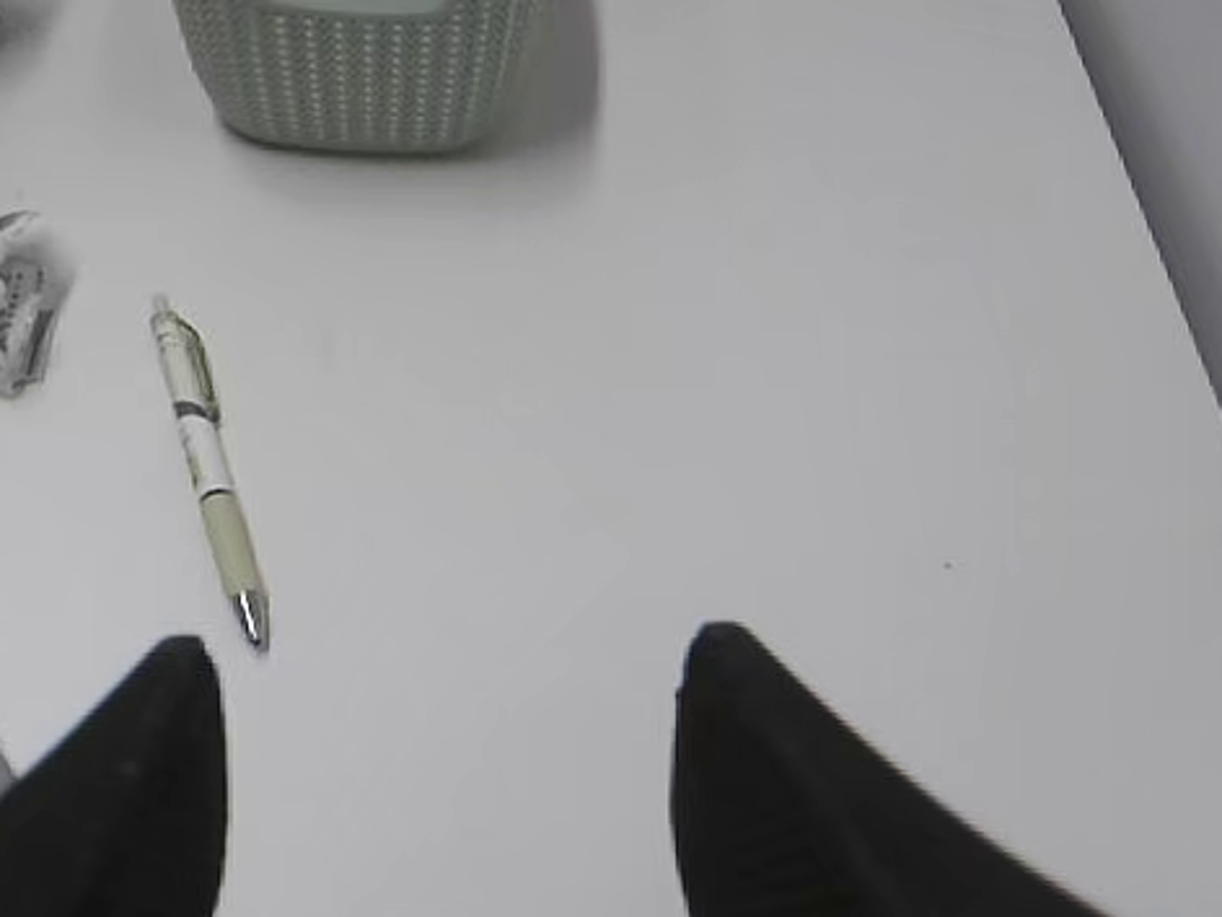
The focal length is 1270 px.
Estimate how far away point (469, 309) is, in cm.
46.9
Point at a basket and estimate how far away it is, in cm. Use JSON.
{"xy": [348, 19], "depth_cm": 44.8}
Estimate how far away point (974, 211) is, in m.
0.517
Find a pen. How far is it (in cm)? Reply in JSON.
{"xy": [182, 350], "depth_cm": 43.7}
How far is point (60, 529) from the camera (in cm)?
40.1
